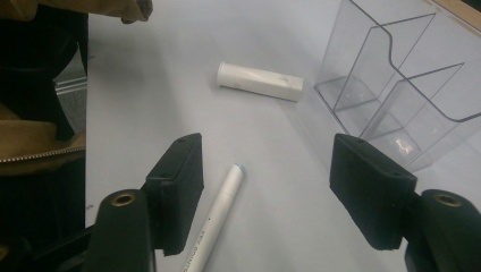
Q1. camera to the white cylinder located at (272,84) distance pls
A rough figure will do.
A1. 10 inches

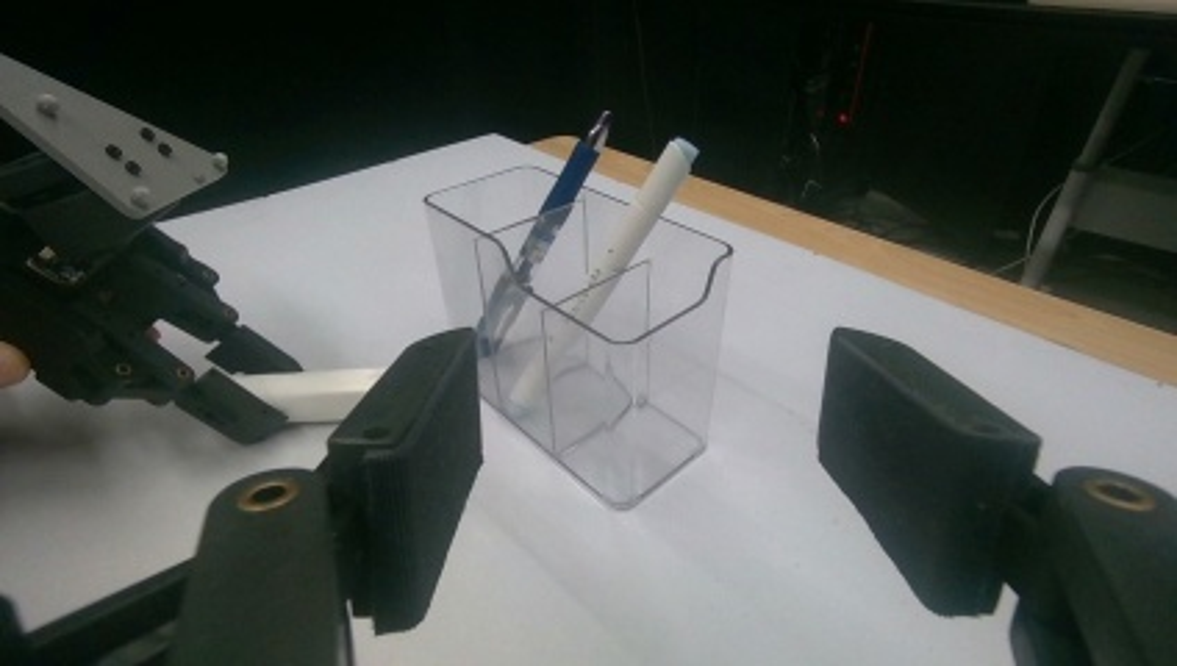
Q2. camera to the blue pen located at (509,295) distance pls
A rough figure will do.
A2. 9 inches

